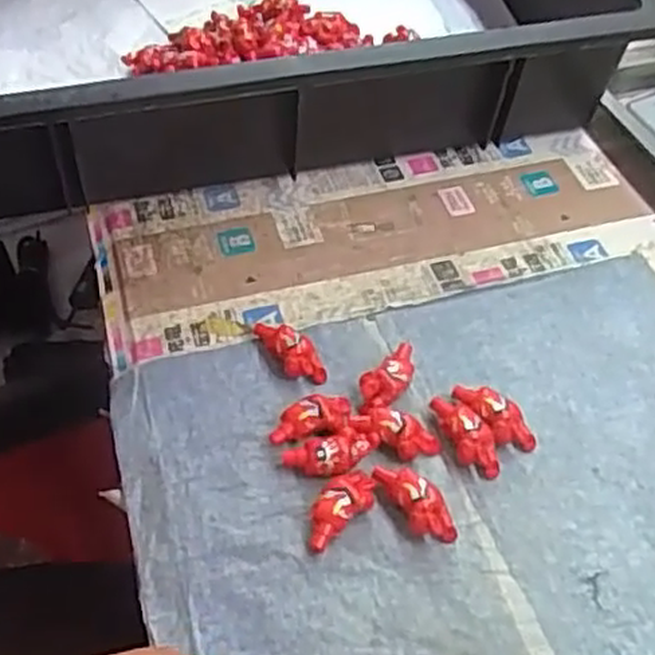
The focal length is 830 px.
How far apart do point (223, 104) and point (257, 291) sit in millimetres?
100

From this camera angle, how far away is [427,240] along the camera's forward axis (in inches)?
18.57

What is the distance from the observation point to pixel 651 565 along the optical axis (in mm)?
367

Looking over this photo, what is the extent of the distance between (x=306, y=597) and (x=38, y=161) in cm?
25.0

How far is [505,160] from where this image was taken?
0.516 meters

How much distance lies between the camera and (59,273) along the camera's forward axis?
0.786 metres

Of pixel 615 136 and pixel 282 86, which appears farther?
pixel 615 136

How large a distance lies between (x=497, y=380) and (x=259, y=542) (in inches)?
5.57

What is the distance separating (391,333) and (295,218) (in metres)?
0.095

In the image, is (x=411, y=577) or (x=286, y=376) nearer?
(x=411, y=577)

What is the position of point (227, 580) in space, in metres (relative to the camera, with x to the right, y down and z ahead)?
(-0.041, 0.102, 0.347)

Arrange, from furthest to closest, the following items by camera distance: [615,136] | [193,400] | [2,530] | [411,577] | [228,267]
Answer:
1. [2,530]
2. [615,136]
3. [228,267]
4. [193,400]
5. [411,577]

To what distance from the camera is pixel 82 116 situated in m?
0.396

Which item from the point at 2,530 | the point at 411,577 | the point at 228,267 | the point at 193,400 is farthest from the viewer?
the point at 2,530

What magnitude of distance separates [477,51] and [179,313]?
209 mm

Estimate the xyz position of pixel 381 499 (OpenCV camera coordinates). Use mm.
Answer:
(23, 74, 372)

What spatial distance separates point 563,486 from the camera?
38.7 centimetres

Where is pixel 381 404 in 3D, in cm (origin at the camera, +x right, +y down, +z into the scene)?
(2.5, 3.5, 39.3)

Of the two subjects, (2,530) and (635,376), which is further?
(2,530)

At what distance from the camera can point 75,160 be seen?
428 mm

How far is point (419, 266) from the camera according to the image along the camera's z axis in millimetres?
460

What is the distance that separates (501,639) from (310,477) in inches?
3.88

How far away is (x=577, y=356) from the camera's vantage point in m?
0.429
